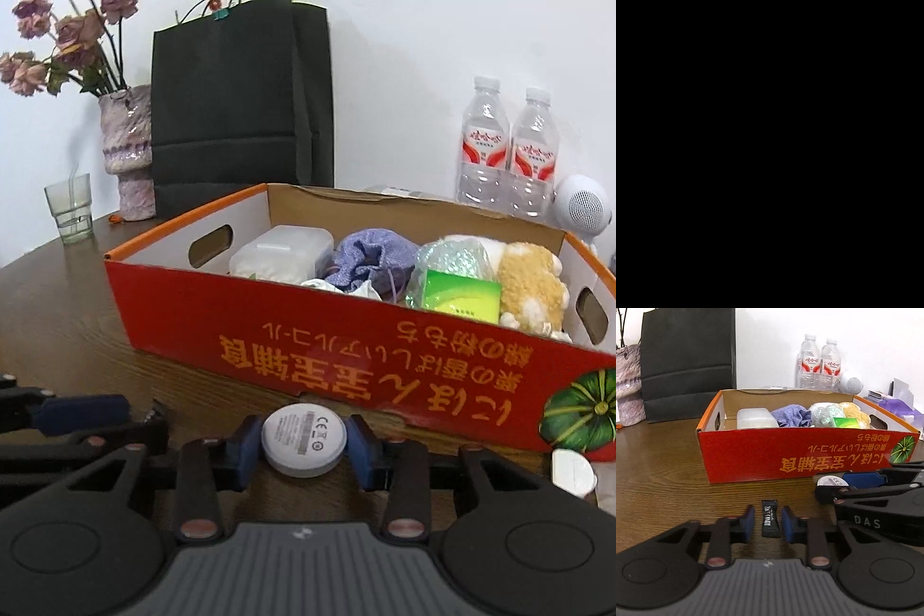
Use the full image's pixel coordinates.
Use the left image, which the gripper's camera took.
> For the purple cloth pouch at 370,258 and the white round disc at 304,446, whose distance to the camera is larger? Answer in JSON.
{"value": "purple cloth pouch"}
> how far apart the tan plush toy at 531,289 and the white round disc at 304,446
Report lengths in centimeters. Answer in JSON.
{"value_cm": 19.1}
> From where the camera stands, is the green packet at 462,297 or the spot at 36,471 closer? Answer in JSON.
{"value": "spot at 36,471"}
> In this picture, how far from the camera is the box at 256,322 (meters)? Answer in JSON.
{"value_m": 0.169}
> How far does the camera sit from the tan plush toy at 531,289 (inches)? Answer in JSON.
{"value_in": 8.4}
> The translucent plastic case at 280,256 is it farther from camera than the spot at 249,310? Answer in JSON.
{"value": true}
